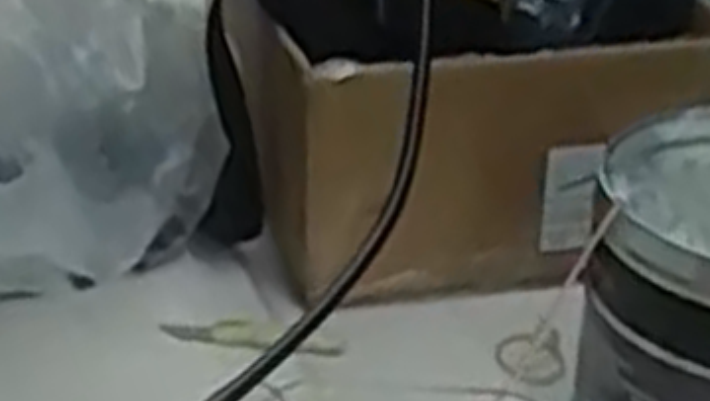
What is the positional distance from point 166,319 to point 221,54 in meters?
0.117

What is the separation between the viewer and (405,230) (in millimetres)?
621

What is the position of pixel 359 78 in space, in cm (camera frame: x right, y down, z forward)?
(0.2, -4.5, 57.7)

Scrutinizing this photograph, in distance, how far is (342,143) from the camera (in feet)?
1.928

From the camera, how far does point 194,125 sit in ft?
2.067

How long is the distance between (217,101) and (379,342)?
127mm

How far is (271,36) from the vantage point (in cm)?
63.3

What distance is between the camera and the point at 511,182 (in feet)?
2.032

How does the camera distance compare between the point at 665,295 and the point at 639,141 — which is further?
the point at 639,141

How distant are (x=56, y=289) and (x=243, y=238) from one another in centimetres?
9.3

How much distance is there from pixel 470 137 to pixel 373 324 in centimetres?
8.4

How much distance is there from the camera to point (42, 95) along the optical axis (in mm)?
540

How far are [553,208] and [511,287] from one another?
41 millimetres

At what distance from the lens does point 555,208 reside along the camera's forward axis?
0.624m

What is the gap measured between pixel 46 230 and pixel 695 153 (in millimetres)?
241

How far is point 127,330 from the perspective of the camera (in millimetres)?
611

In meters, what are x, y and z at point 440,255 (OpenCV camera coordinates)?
(0.035, 0.023, 0.634)

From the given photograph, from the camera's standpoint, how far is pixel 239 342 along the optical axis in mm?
607

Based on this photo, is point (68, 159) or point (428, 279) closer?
point (68, 159)

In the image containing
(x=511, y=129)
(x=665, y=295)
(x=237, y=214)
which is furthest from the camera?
(x=237, y=214)

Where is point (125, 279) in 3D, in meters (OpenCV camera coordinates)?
(-0.092, 0.032, 0.629)

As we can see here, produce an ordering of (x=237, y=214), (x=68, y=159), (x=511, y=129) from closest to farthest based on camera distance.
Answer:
(x=68, y=159)
(x=511, y=129)
(x=237, y=214)
